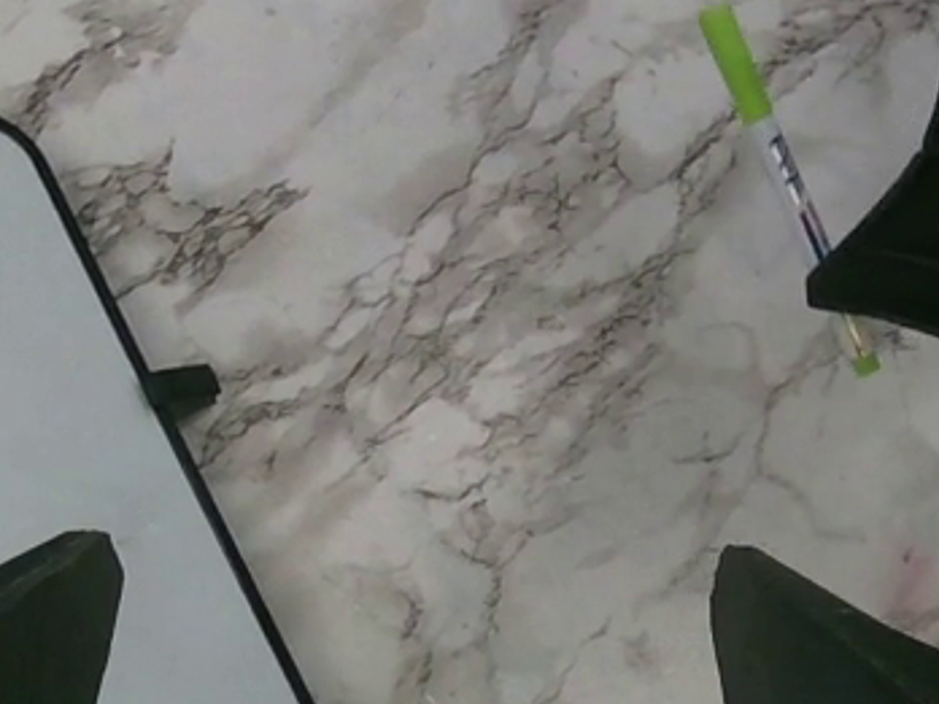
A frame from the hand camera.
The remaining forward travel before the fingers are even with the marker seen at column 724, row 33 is 26.6 centimeters.
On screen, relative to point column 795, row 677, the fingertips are higher.
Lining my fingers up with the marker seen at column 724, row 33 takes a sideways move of 10.4 centimeters right.
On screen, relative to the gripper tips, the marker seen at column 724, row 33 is higher.
